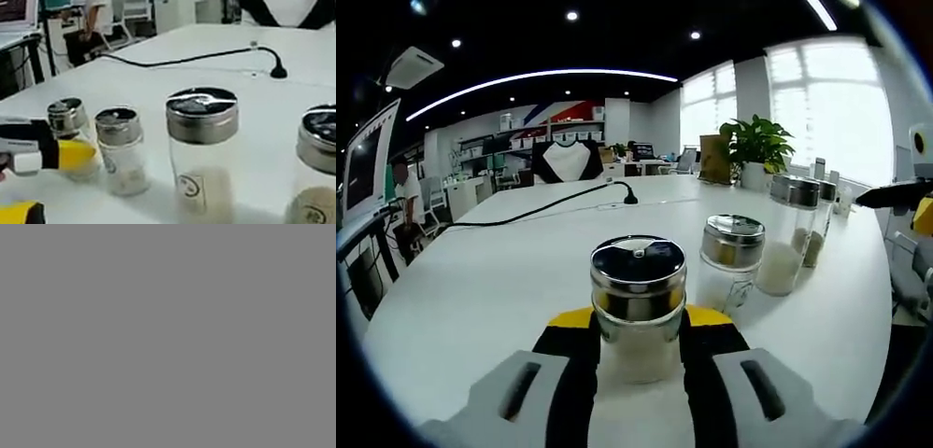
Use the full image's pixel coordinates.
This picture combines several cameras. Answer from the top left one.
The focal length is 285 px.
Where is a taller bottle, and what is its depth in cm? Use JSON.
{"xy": [203, 159], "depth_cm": 19.8}
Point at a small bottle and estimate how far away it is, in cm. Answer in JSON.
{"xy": [124, 150], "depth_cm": 25.6}
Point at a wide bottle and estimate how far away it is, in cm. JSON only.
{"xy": [327, 182], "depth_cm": 15.2}
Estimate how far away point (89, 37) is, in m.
2.281
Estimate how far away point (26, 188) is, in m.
0.280
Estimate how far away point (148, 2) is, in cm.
365.4
